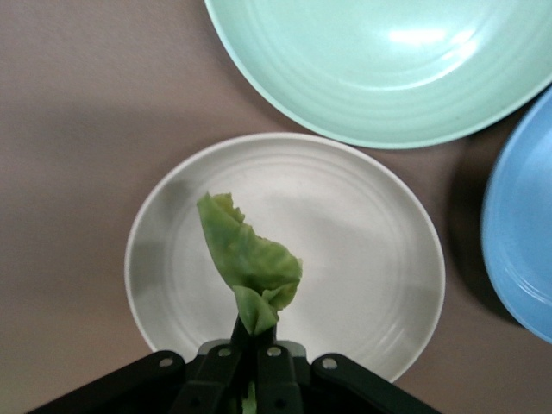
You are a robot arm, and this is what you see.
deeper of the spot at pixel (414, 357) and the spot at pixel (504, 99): The spot at pixel (414, 357).
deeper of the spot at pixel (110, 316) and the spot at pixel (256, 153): The spot at pixel (110, 316).
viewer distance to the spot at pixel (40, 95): 8.1 in.
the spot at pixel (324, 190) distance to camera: 8.0 in.
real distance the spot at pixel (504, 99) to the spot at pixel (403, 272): 4.3 in.
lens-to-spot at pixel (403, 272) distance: 8.3 in.
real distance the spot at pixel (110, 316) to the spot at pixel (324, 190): 7.4 in.
